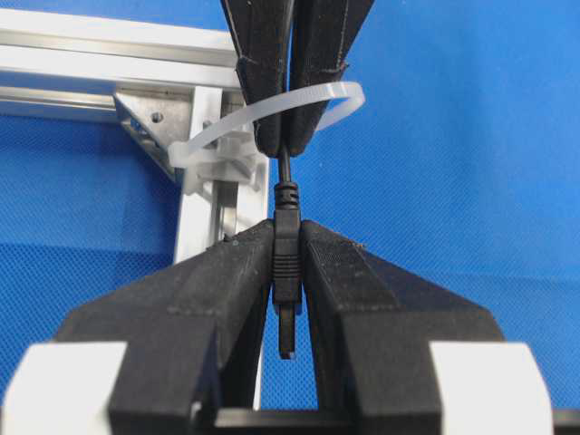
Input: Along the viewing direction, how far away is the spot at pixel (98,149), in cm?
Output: 23.0 cm
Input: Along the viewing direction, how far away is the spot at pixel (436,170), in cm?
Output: 24.7 cm
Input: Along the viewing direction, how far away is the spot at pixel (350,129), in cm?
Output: 25.1 cm
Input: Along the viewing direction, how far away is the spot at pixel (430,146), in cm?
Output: 25.3 cm
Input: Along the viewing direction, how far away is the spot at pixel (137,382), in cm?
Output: 6.3 cm
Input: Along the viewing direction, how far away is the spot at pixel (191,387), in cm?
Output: 6.3 cm
